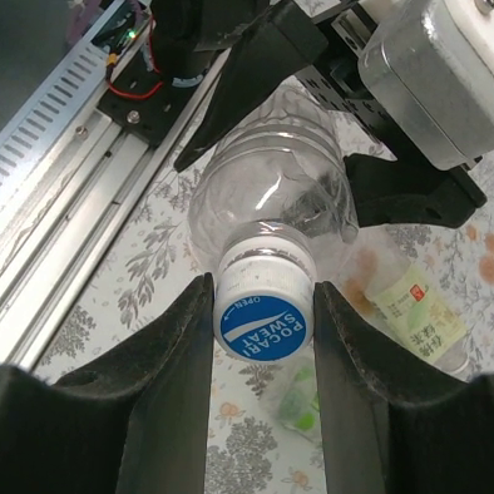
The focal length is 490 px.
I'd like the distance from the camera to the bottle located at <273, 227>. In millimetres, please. 160 mm.
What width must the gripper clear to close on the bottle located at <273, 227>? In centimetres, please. 6.3 cm.
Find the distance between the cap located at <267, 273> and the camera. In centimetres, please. 13.8 cm.
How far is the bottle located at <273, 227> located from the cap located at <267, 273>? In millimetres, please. 26 mm.
